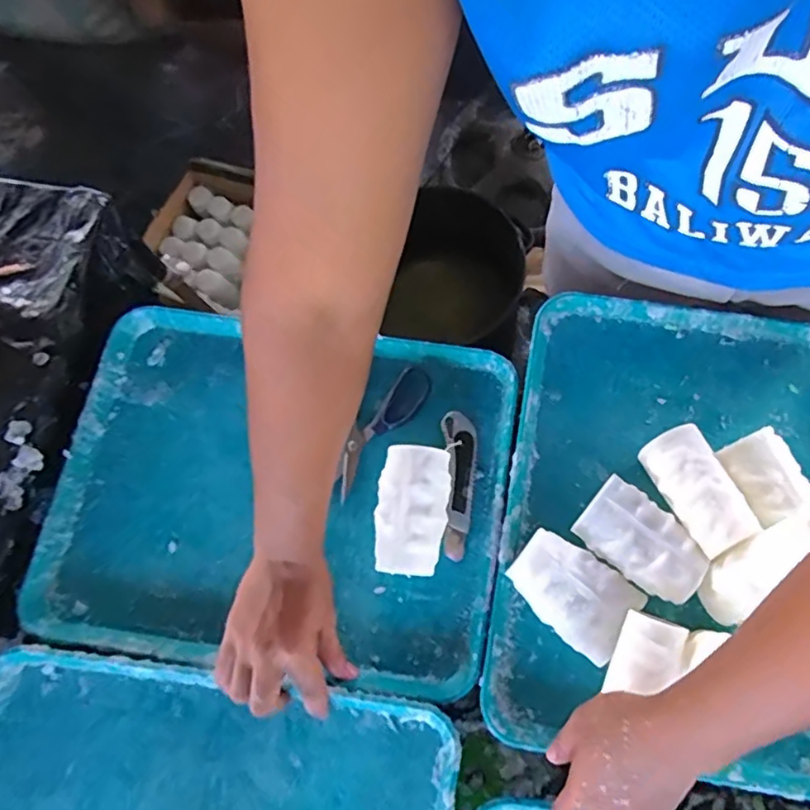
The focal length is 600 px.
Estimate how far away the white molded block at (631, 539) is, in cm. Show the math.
Edge pixels: (591, 501), (700, 585)
Real span: about 13.0 cm
Span in the image = sqrt((700 - 591)^2 + (585 - 501)^2) = 138 px
Distance = focal length * real span / span in the image = 600 * 13.0 / 138 = 56.5 cm
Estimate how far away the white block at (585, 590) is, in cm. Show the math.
Edge pixels: (516, 558), (620, 634)
Real span: about 11.9 cm
Span in the image = sqrt((620 - 516)^2 + (634 - 558)^2) = 129 px
Distance = focal length * real span / span in the image = 600 * 11.9 / 129 = 55.3 cm
